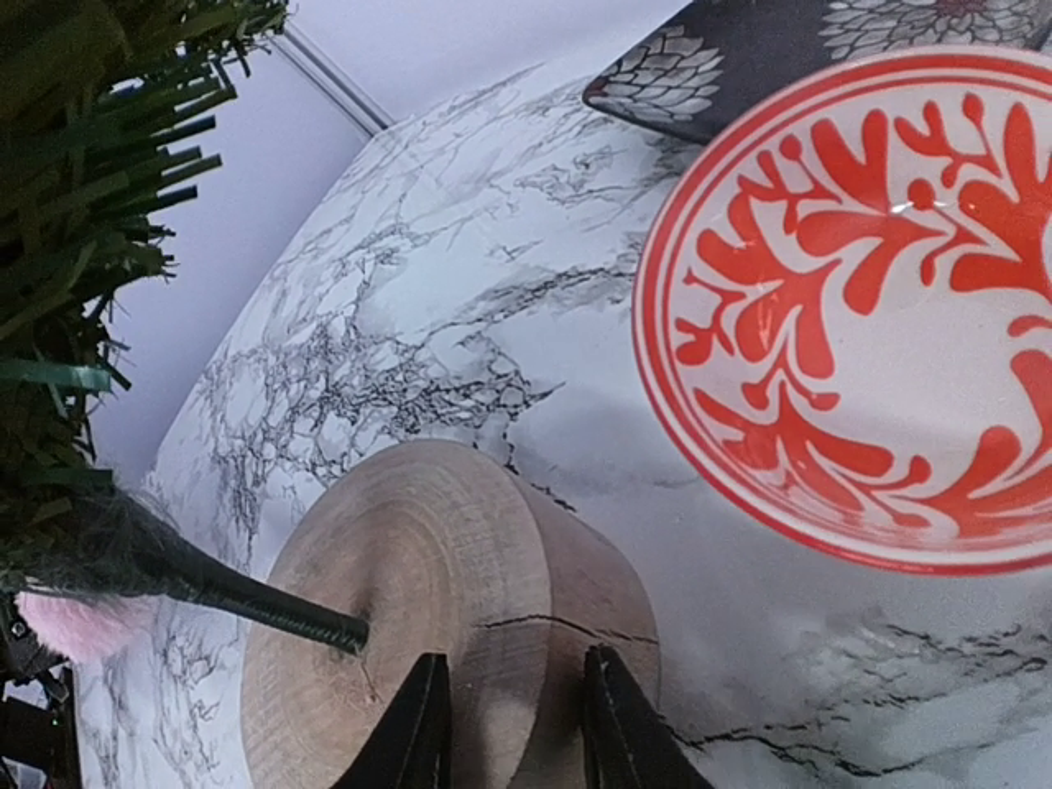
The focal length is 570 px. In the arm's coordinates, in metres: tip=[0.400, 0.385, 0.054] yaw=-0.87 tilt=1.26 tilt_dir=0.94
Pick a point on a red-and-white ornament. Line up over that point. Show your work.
Red-and-white ornament: at (855, 314)
Where the gripper would land: (518, 677)
Error right in the picture ≈ 0.082 m
Error up in the picture ≈ 0.067 m
Picture right, in the arm's axes = (cos(yaw), sin(yaw)) = (cos(-0.87), sin(-0.87)) = (0.645, -0.764)
Picture up, in the arm's axes = (-sin(yaw), cos(yaw)) = (0.764, 0.645)
Move = error right × picture right + error up × picture up = 0.082 × (0.645, -0.764) + 0.067 × (0.764, 0.645) = (0.104, -0.019) m
Target = tip + move = (0.400, 0.385) + (0.104, -0.019) = (0.504, 0.366) m
Distance to move = √(0.104² + (-0.019)²) = 0.106 m
Lined up already (within 0.02 m)? 0.106 ≥ 0.02, so no
